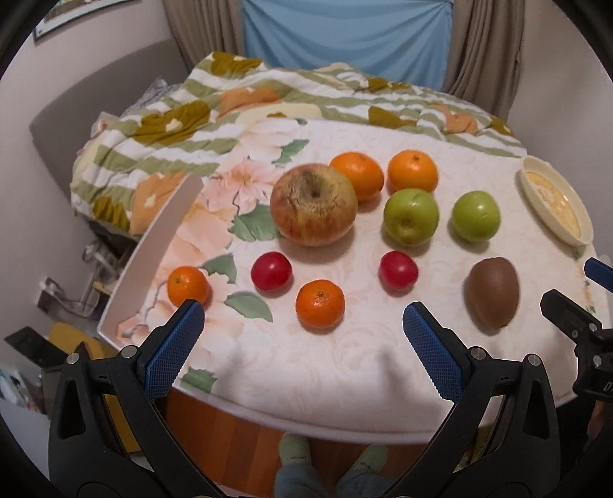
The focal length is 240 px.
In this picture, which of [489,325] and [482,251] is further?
[482,251]

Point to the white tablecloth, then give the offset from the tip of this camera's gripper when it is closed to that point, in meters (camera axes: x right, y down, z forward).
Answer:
(326, 364), offset (0.015, 0.059, 0.022)

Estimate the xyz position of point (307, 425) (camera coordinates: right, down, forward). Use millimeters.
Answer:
(1, 126, 117)

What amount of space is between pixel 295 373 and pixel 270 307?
5.7 cm

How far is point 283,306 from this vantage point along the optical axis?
0.18 m

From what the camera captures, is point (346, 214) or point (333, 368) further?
point (346, 214)

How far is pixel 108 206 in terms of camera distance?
1.994 feet

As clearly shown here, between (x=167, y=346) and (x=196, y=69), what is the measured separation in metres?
1.20

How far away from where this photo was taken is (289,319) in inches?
6.92

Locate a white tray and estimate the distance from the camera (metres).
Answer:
(153, 253), 0.193 metres

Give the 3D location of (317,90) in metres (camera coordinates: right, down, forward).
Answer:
(0.046, -0.575, 0.816)

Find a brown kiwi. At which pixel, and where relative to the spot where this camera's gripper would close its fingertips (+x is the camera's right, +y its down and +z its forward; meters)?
(493,298), offset (0.151, 0.016, 0.009)

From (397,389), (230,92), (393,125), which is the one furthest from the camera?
(230,92)

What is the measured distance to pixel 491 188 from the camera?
25.9 cm

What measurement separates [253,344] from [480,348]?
5.96 inches

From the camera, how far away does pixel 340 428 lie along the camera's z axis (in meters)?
0.12

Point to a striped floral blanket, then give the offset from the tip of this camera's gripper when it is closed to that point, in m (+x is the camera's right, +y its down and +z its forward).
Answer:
(230, 111), offset (-0.281, -0.496, 0.640)

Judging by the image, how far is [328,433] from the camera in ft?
0.37

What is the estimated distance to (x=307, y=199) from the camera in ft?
0.58

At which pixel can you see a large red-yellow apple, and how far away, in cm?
(313, 204), 17.5 cm

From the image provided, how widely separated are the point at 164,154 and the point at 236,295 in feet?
2.35

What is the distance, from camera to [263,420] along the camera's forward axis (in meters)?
0.12
